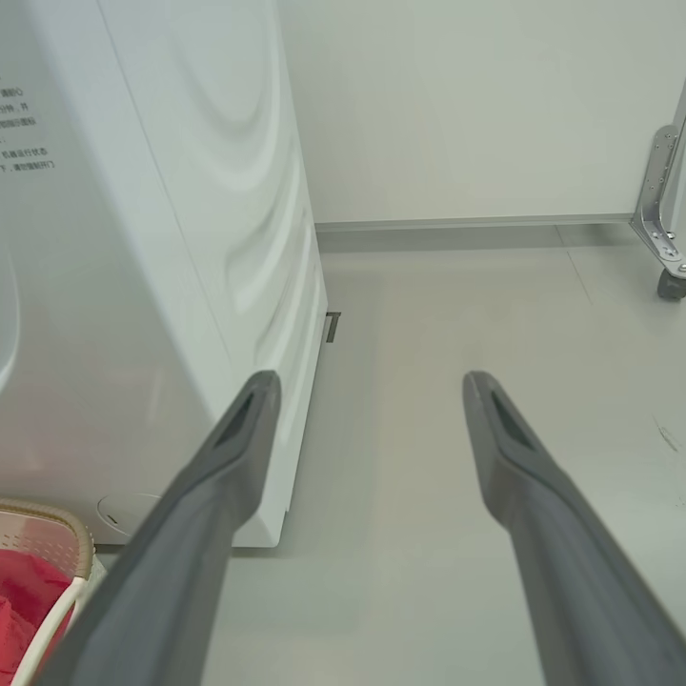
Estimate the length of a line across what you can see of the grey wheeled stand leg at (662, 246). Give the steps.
Real span: about 26.8 cm
Opposite edges: (651, 149), (669, 299)
Span in pixels = sqrt((669 - 651)^2 + (299 - 149)^2) = 151 px
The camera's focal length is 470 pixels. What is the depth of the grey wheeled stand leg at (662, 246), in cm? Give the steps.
Distance = focal length * real span / span in pixels = 470 * 26.8 / 151 = 83.4 cm
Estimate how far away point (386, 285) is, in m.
0.947
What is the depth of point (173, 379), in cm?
33.0
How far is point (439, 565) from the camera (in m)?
0.508
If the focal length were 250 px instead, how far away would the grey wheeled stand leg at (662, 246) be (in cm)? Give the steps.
Distance = focal length * real span / span in pixels = 250 * 26.8 / 151 = 44.4 cm
